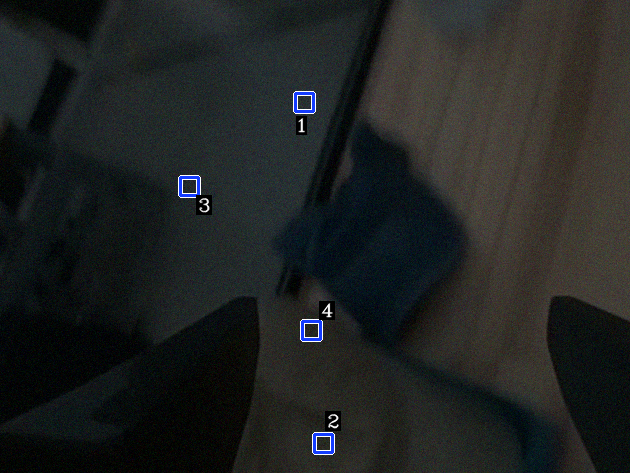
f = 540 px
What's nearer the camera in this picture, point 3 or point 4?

Point 4

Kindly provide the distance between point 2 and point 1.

2.05 m

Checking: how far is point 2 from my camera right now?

0.36 m

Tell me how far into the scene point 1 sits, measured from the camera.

2.28 m

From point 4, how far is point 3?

2.46 m

